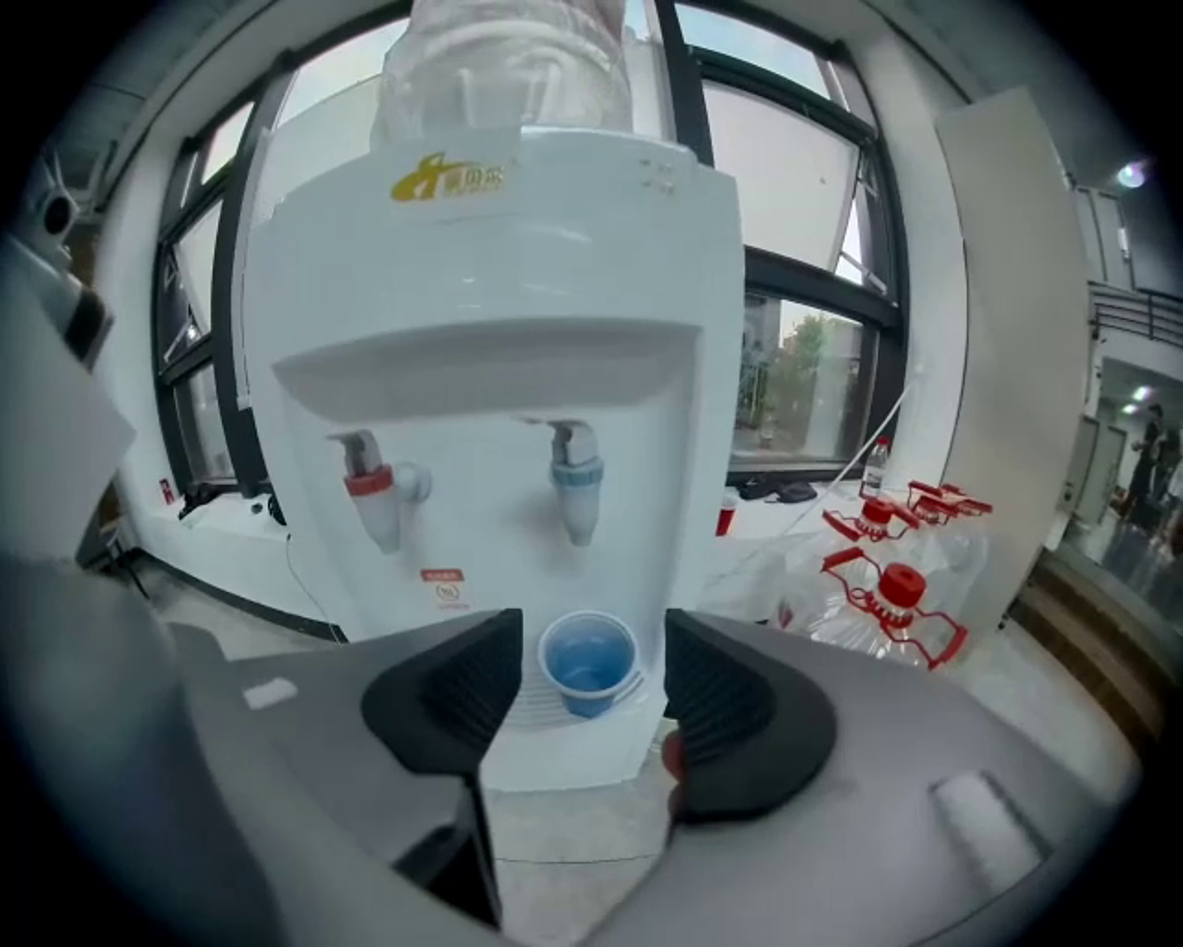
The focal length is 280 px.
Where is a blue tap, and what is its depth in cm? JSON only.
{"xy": [575, 478], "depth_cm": 12.3}
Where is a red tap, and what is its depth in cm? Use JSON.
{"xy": [370, 485], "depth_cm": 11.2}
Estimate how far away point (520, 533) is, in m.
0.18
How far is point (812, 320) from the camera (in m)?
0.86
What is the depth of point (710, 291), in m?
0.12
